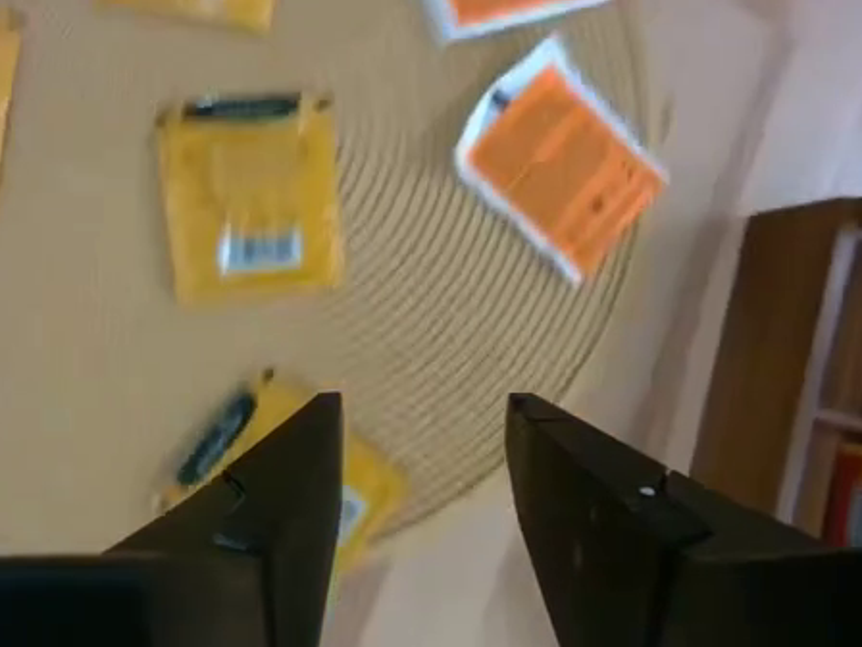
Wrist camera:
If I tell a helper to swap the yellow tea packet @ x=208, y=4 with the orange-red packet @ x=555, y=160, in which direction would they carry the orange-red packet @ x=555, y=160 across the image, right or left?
left
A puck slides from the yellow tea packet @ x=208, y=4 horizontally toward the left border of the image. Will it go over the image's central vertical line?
no
